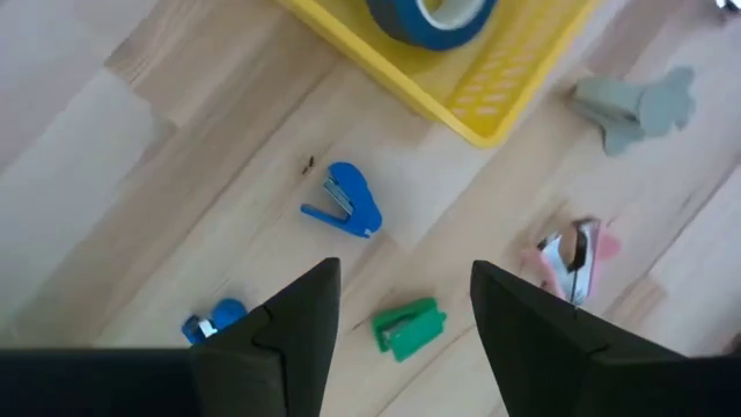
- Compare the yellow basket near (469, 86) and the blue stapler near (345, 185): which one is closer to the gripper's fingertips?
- The blue stapler.
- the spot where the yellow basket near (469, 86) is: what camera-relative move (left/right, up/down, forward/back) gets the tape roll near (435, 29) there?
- 22 millimetres to the right, 15 millimetres down and 29 millimetres forward.
